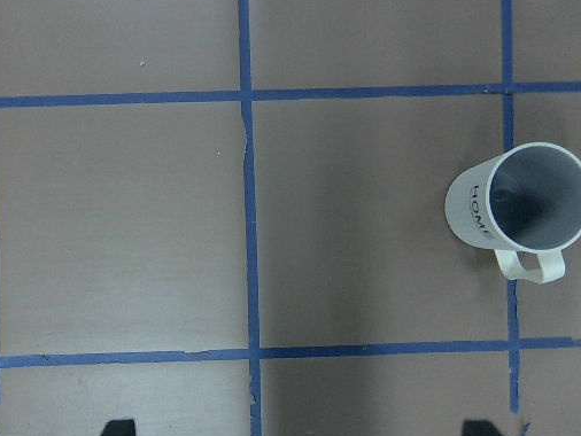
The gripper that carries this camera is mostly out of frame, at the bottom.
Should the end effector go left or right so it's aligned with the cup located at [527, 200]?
right
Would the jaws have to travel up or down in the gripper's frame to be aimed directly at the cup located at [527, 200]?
up
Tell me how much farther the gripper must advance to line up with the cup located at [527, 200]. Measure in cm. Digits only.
32.6
